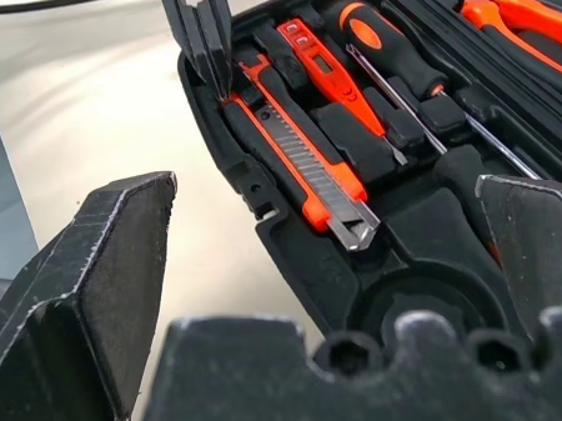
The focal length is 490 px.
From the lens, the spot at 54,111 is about 0.30 metres away.
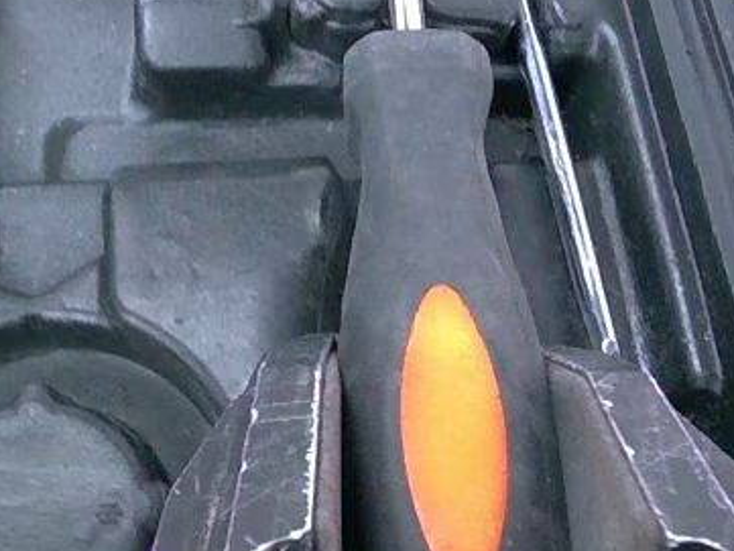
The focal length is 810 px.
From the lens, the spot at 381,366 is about 0.09 metres away.
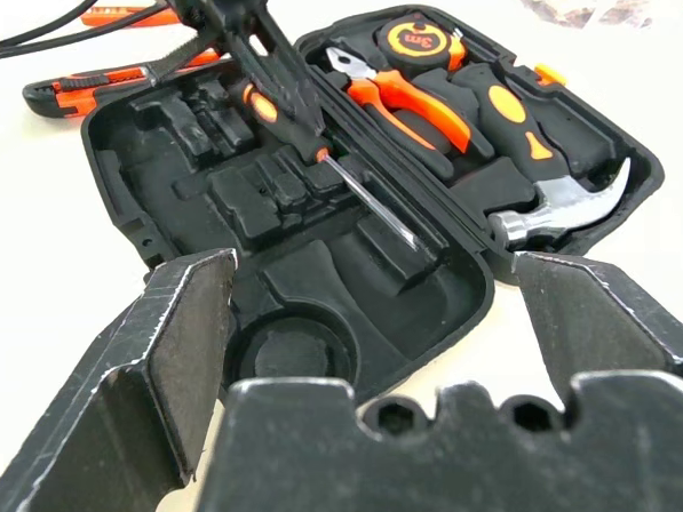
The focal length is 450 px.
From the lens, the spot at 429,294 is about 0.22 metres away.
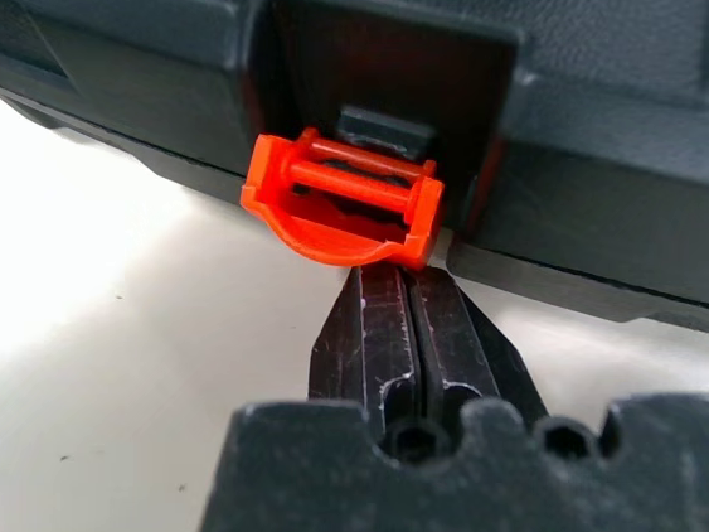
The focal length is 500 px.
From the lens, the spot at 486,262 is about 0.08 metres away.
